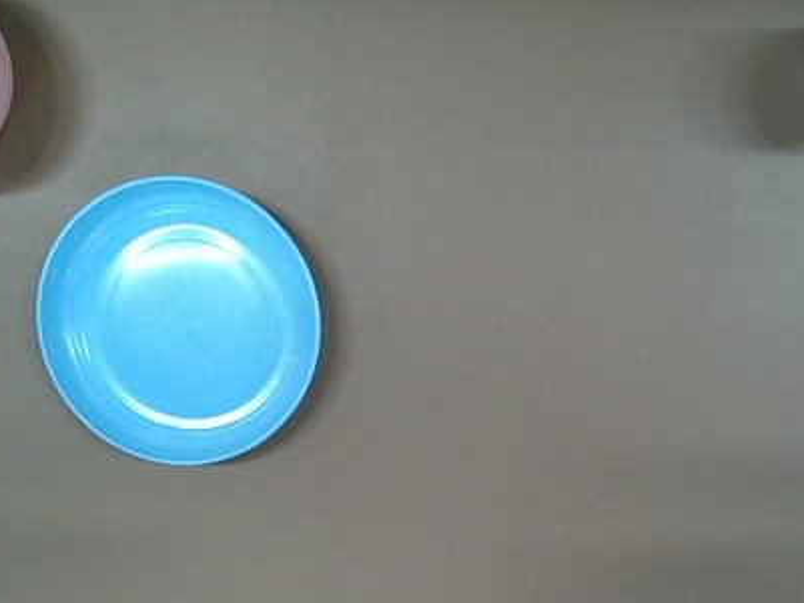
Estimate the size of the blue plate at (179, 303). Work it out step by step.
True size ≈ 19.7 cm
Edge pixels: (178, 177), (178, 463)
Apparent size = 463 − 177 = 286 px
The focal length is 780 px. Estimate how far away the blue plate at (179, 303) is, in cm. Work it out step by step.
Distance from the camera = focal length × true size ÷ apparent size = 780 × 19.7 ÷ 286 = 53.7 cm
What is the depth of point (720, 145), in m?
0.518
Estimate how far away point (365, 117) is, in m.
0.525
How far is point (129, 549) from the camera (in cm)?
58.1
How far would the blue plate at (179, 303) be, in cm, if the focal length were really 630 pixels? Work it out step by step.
Distance from the camera = focal length × true size ÷ apparent size = 630 × 19.7 ÷ 286 = 43.4 cm
